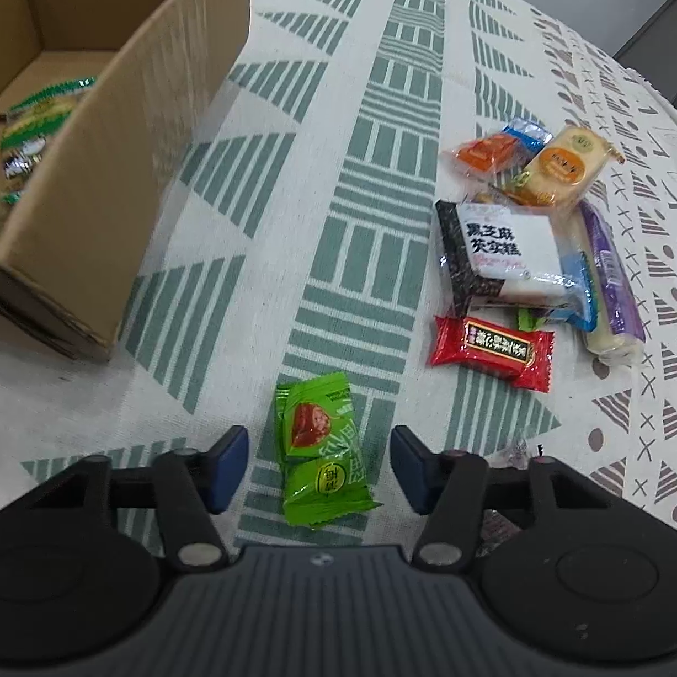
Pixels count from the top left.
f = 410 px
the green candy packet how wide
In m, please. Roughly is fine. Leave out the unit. 0.03
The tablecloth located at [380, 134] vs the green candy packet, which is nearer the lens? green candy packet
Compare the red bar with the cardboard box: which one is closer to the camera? cardboard box
